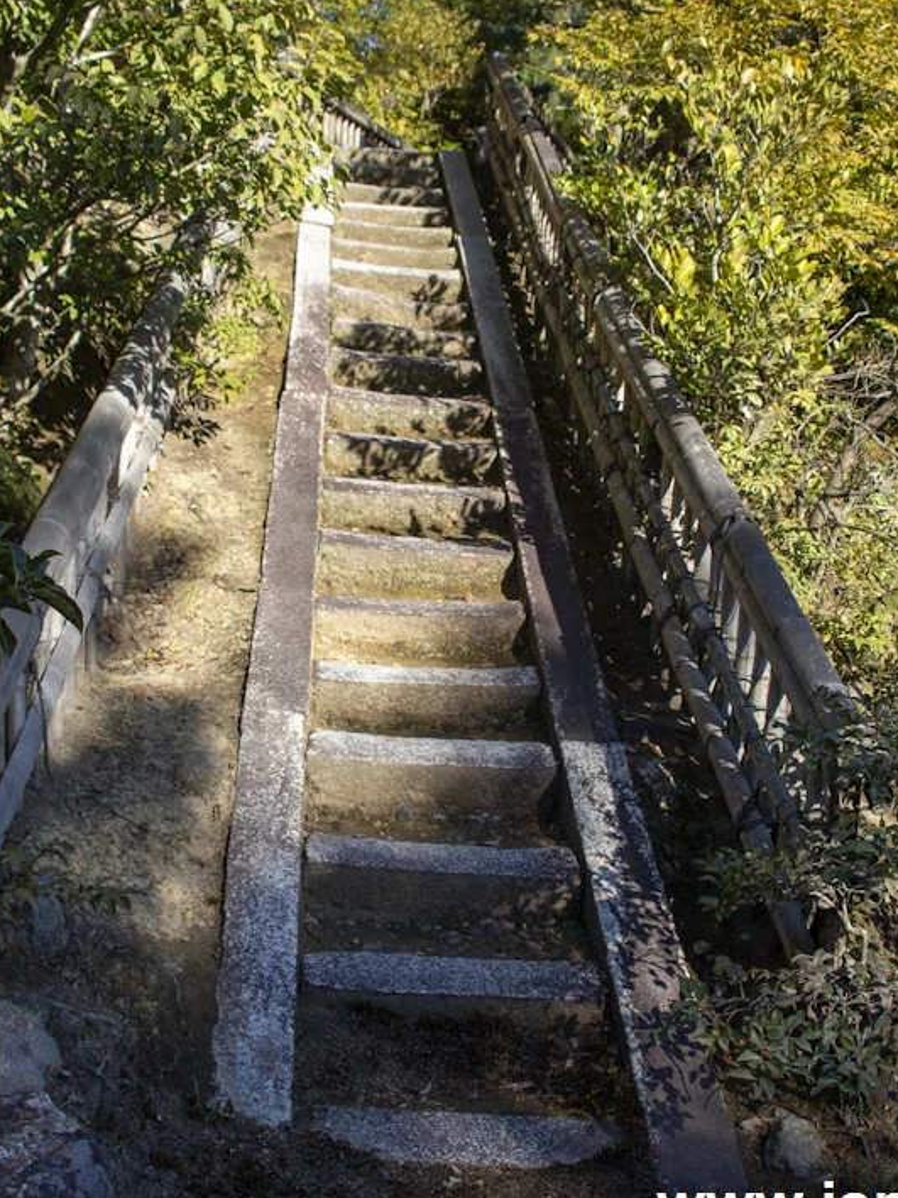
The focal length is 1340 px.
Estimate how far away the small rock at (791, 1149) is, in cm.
368.2
